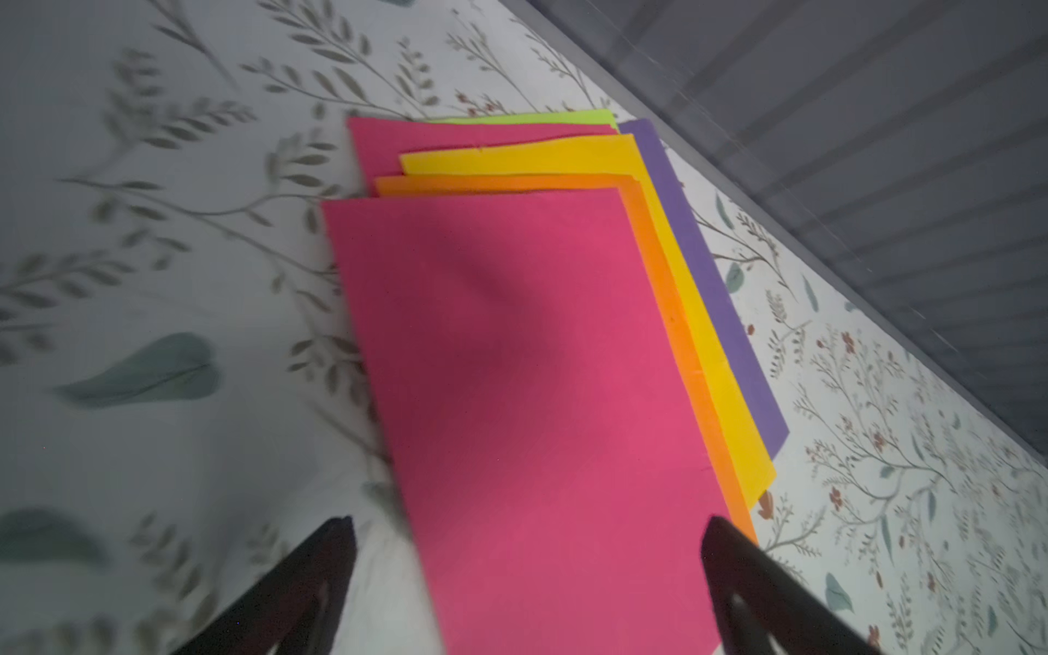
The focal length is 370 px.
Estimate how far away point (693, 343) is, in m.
0.208
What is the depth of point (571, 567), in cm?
14.5
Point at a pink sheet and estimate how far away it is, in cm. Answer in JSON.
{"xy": [558, 481], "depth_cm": 15.1}
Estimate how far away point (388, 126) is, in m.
0.148
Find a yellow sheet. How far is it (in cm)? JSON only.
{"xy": [584, 153], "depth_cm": 19.9}
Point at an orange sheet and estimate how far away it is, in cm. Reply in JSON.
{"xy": [412, 185], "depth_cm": 14.7}
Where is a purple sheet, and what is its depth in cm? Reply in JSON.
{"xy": [733, 337], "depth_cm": 23.0}
